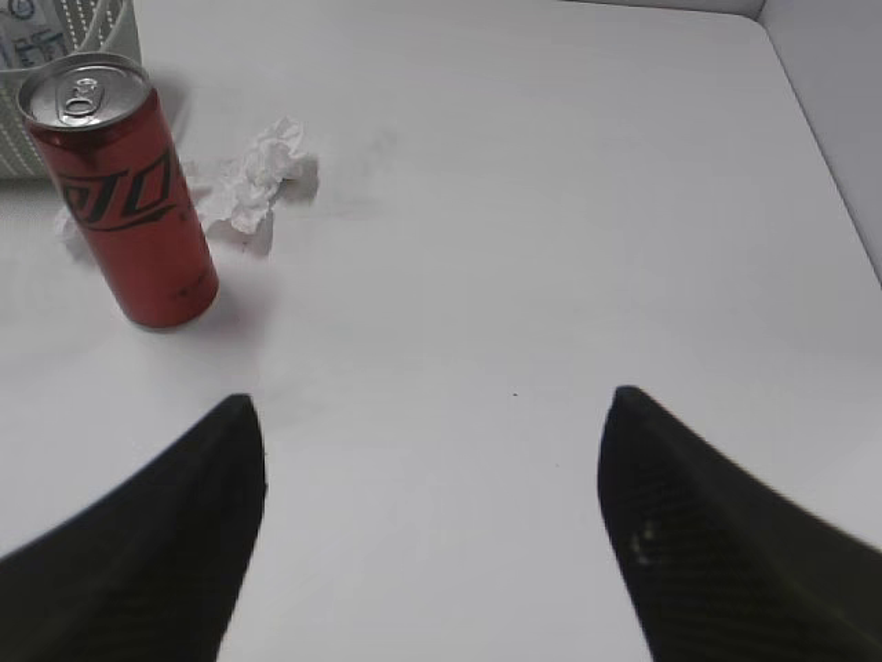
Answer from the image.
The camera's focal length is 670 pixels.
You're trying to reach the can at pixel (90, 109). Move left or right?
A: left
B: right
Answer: A: left
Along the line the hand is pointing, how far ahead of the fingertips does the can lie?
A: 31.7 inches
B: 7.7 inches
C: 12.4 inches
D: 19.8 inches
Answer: B: 7.7 inches
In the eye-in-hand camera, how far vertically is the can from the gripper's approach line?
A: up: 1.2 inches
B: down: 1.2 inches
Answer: A: up: 1.2 inches
